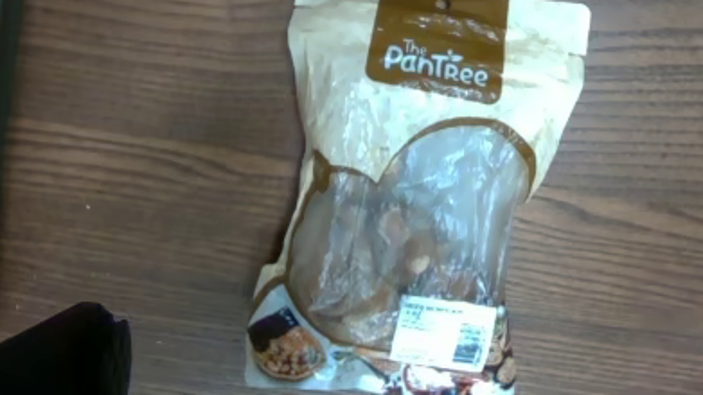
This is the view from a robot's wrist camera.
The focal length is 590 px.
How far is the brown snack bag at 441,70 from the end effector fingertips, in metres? I estimate 0.214 metres.
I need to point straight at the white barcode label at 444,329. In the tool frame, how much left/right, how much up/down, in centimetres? To line the gripper up with the white barcode label at 444,329 in its own frame, it should move 2.0 centimetres to the right and 14.7 centimetres down.
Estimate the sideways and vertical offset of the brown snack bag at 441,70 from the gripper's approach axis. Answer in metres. In the gripper's frame, pointing the fingers straight at the brown snack bag at 441,70 calls for a shift of 0.018 metres to the right and 0.030 metres down.
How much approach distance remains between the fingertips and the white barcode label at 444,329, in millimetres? 151 millimetres more.
